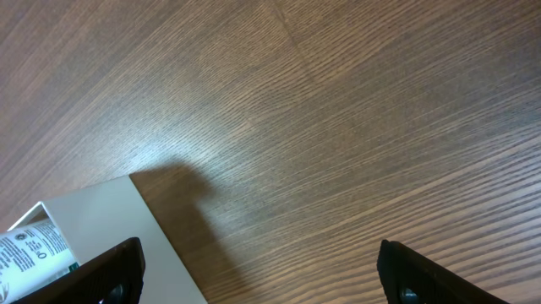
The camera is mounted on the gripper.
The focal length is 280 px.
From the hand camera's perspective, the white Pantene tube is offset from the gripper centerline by 113 millimetres down.
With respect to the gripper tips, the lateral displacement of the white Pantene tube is 203 millimetres to the left.
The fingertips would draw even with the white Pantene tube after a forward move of 104 millimetres.
